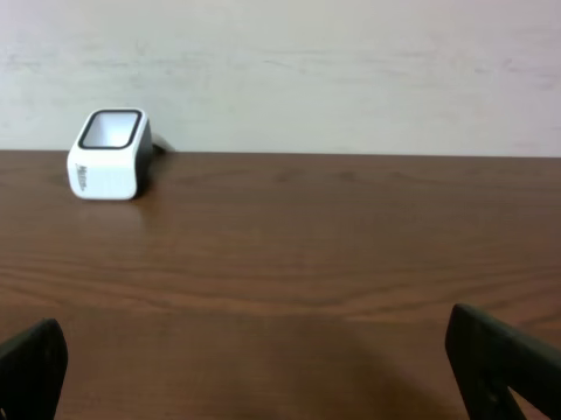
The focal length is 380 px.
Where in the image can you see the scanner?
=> column 110, row 154
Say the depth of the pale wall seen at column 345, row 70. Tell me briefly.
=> 535 mm or so.
